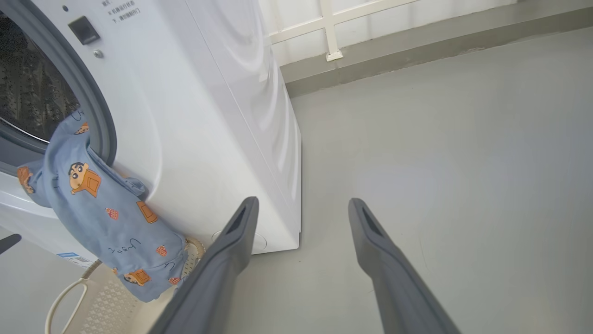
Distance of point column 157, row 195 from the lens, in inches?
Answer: 13.6 inches or so.
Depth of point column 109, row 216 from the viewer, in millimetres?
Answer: About 342 millimetres from the camera.
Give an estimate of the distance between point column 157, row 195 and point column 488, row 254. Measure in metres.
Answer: Around 0.524 metres, point to point.
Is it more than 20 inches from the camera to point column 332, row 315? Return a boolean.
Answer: false
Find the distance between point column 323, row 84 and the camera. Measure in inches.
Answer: Roughly 35.9 inches.
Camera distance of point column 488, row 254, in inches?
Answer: 14.2 inches, roughly.
